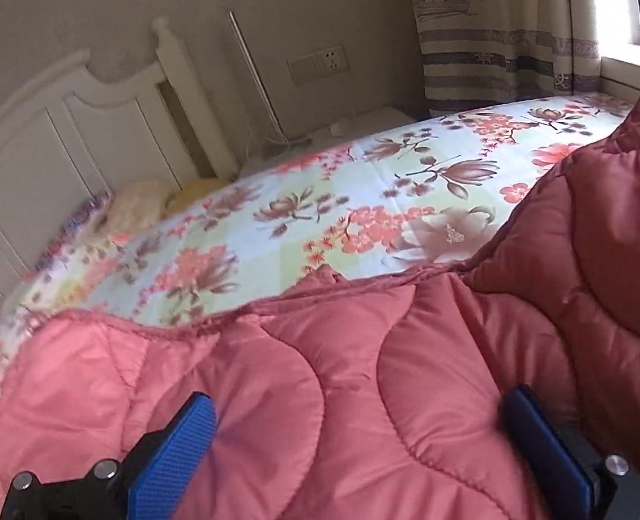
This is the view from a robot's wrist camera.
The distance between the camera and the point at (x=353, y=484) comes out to 3.0 in.
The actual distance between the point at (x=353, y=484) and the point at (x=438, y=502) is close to 0.9 in.
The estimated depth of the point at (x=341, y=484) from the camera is 3.0 in.
